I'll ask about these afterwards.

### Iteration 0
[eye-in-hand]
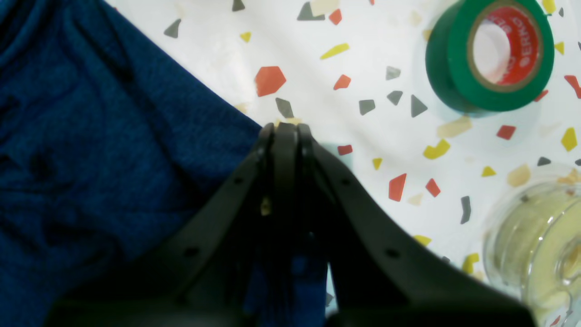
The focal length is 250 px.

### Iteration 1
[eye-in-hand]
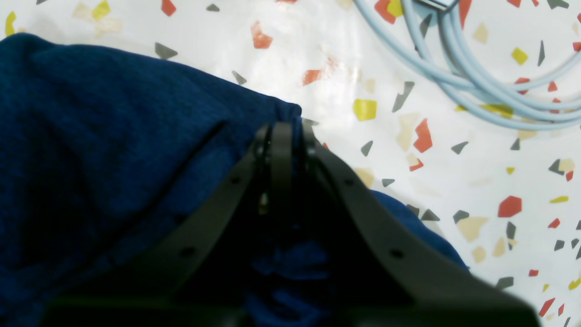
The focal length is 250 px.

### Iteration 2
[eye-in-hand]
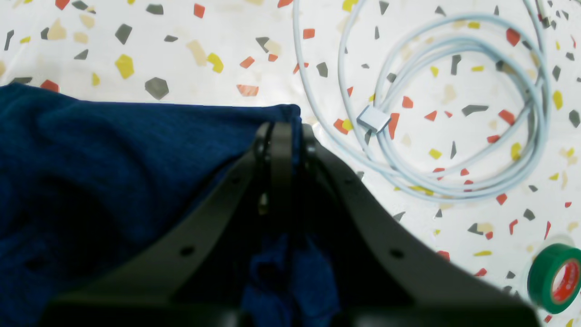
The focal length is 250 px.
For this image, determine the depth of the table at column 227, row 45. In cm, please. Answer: 16.2 cm
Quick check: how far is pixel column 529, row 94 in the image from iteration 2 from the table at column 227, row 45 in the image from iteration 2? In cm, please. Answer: 21.7 cm
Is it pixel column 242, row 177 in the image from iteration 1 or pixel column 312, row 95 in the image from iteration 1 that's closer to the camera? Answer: Pixel column 242, row 177 in the image from iteration 1
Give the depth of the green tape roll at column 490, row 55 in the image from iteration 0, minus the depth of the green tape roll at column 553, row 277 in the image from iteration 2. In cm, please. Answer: -6.3 cm
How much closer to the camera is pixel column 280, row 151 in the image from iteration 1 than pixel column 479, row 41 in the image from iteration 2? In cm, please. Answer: 8.3 cm
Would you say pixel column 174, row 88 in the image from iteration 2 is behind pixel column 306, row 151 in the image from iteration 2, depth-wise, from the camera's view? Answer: Yes
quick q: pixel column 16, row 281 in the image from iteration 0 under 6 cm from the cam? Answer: No
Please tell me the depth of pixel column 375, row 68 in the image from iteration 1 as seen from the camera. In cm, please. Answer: 11.7 cm
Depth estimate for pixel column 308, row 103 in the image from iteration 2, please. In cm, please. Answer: 16.6 cm
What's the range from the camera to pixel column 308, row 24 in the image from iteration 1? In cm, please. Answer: 11.3 cm
